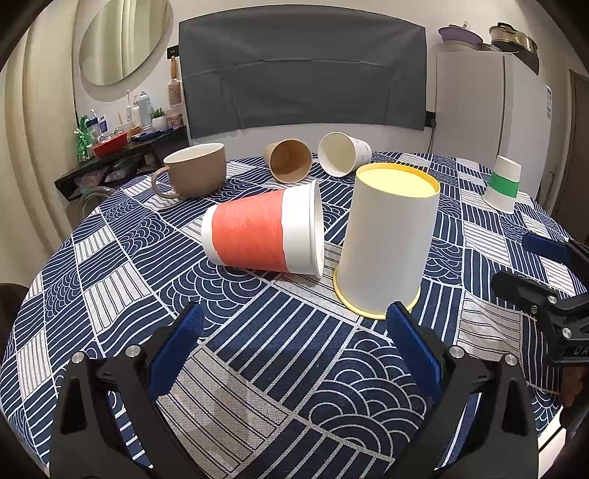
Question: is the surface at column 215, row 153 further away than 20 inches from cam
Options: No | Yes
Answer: No

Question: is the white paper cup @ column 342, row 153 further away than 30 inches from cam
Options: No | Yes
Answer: No

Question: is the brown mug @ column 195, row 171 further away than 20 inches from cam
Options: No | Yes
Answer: No

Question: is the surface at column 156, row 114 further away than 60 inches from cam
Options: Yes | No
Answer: No

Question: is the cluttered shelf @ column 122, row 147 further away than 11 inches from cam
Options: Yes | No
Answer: Yes

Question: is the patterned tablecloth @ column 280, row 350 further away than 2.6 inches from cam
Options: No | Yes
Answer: Yes

